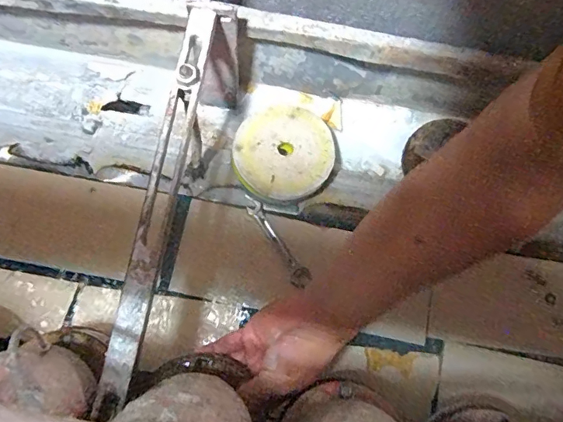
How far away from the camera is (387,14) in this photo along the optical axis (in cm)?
59.6

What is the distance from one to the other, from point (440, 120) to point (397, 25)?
5.62 inches

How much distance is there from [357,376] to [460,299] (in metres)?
0.149

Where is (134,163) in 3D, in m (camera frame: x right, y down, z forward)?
(-0.185, -0.061, 0.588)

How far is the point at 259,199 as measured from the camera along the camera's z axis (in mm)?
581

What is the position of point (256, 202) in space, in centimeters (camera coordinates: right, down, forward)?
(-3.1, -1.2, 57.9)

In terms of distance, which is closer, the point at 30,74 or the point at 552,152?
the point at 552,152

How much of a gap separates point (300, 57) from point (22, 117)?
0.367m

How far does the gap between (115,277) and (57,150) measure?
18.1cm

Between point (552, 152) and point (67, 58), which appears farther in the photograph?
point (67, 58)

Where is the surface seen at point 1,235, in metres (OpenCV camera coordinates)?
(-0.338, 0.029, 0.564)

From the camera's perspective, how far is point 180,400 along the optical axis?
32.4 centimetres

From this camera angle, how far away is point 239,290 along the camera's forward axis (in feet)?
1.842

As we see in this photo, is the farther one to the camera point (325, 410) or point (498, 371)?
point (498, 371)

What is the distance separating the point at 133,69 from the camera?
2.034 feet

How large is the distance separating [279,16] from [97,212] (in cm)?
31.5

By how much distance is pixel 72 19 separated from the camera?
547 millimetres

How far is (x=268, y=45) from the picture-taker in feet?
1.784

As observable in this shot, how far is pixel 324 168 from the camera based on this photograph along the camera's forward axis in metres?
0.552

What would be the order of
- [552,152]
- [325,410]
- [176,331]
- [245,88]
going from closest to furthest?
1. [552,152]
2. [325,410]
3. [176,331]
4. [245,88]

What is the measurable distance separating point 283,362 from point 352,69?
0.340 meters

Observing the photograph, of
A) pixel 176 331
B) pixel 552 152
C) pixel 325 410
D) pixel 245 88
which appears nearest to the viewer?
pixel 552 152

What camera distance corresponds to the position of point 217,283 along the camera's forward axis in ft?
1.850
